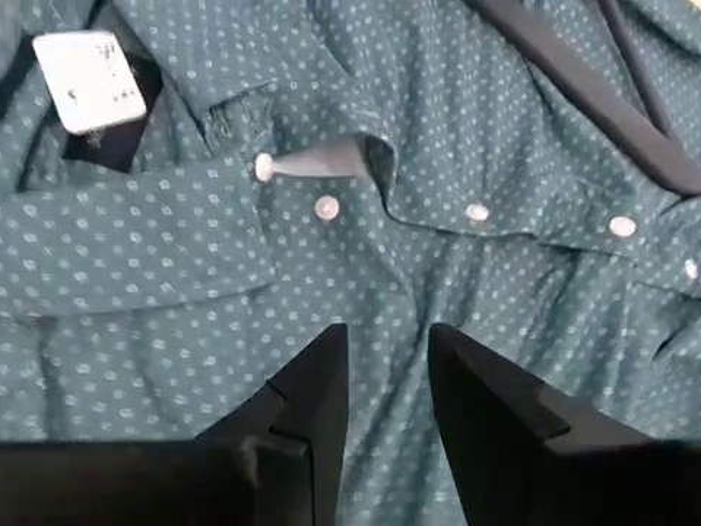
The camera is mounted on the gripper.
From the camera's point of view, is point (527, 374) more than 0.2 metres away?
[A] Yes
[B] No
[B] No

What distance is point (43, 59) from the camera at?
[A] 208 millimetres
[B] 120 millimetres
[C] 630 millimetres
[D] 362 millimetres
[A] 208 millimetres

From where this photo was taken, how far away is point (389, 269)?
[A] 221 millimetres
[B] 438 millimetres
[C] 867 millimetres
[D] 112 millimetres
[A] 221 millimetres

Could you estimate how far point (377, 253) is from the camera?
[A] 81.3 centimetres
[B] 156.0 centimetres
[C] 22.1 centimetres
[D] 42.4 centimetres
[C] 22.1 centimetres

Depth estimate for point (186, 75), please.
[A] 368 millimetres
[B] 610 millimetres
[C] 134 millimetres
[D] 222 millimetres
[D] 222 millimetres

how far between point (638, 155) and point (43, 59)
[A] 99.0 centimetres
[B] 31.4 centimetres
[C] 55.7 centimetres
[B] 31.4 centimetres

